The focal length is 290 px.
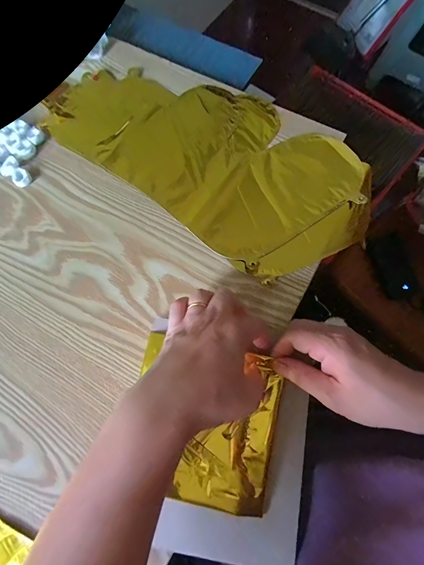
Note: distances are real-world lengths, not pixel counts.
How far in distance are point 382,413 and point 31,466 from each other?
314mm

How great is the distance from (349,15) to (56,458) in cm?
212.8

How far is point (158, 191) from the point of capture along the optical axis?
355 millimetres

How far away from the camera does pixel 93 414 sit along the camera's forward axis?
0.281 meters

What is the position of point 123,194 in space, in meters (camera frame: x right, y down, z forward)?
(-0.110, -0.110, 0.357)

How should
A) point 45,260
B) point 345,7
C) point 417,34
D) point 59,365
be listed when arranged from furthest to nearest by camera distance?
point 345,7
point 417,34
point 45,260
point 59,365

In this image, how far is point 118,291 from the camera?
320 mm

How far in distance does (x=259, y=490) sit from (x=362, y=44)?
2020 mm

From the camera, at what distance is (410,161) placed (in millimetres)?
651

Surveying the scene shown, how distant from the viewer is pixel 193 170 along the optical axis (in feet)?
1.192

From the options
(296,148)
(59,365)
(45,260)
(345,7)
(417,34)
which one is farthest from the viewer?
(345,7)

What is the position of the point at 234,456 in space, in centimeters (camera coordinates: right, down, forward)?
(2.0, 15.8, 26.0)

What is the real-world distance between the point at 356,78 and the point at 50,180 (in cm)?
192.4

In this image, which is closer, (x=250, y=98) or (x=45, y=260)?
(x=45, y=260)

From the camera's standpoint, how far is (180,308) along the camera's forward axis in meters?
0.262

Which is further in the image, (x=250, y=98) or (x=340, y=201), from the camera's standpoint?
(x=250, y=98)

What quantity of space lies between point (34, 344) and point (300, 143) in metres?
0.395

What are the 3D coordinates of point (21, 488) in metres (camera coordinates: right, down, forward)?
(-0.175, 0.190, 0.264)

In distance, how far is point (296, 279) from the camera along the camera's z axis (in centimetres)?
31.8

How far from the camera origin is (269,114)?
39.0cm

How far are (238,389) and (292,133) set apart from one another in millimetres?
333

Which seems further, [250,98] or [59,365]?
[250,98]

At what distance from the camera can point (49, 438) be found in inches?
10.90
